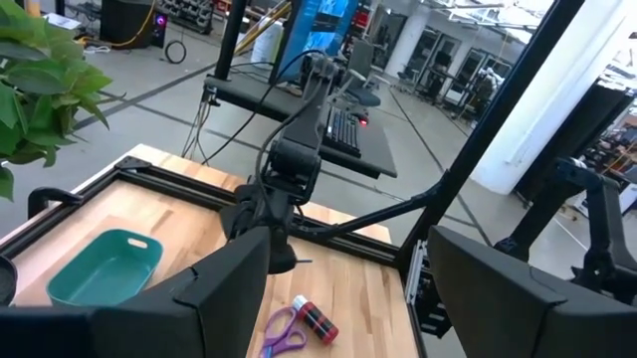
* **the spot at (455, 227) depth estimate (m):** 3.057
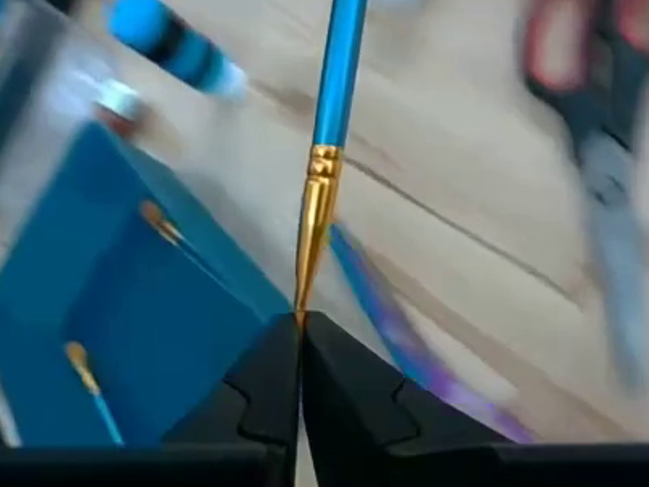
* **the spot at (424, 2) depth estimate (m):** 0.309
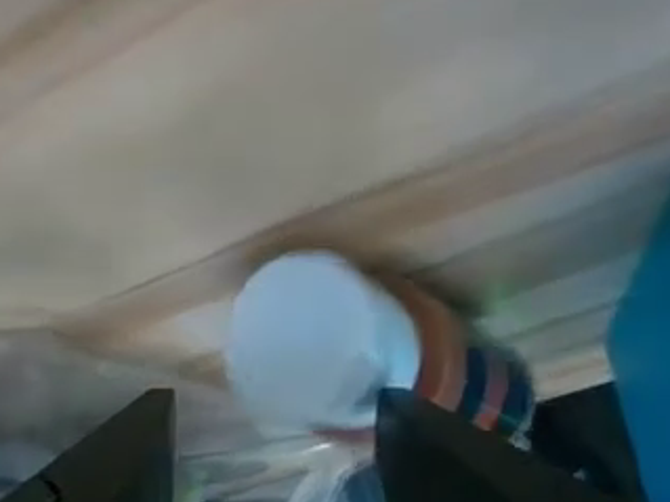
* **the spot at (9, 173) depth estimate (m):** 0.074
